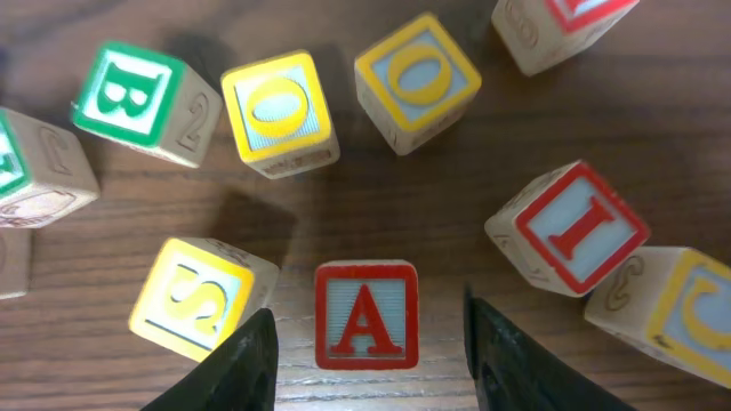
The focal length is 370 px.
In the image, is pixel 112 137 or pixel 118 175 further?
pixel 118 175

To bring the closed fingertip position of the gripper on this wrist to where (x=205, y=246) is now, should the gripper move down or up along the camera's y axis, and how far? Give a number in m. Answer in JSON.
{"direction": "up", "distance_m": 0.021}

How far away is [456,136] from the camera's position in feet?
0.467

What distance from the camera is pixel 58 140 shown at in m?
0.135

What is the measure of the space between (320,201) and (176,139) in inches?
2.11

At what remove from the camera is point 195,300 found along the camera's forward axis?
10.7 centimetres

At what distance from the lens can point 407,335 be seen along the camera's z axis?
104 millimetres

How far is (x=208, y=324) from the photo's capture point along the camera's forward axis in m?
0.106

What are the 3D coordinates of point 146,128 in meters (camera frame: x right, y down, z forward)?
(-0.067, -0.024, 0.115)

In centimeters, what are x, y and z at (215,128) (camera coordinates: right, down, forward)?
(-5.8, -3.0, 14.5)

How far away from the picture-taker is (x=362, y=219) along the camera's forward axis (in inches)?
5.49

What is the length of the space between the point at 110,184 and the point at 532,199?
0.503 feet

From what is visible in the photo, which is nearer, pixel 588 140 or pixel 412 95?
pixel 412 95

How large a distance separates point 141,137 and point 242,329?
7.2 centimetres

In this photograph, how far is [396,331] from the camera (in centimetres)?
10.5

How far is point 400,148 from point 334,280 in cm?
5.4

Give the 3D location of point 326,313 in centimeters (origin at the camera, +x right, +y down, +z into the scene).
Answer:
(-1.0, 3.1, 10.5)

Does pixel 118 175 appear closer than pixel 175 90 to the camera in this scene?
No

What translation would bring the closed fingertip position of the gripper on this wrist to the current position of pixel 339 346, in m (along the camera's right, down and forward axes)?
(-0.006, 0.005, 0.010)

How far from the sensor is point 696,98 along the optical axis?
142 mm

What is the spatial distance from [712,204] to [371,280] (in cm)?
13.3

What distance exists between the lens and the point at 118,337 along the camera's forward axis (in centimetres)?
13.7

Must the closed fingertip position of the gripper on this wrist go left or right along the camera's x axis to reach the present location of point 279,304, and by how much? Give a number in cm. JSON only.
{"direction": "left", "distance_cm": 3.0}

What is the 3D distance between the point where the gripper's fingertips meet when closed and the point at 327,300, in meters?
0.016

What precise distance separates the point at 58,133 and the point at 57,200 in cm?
2.7
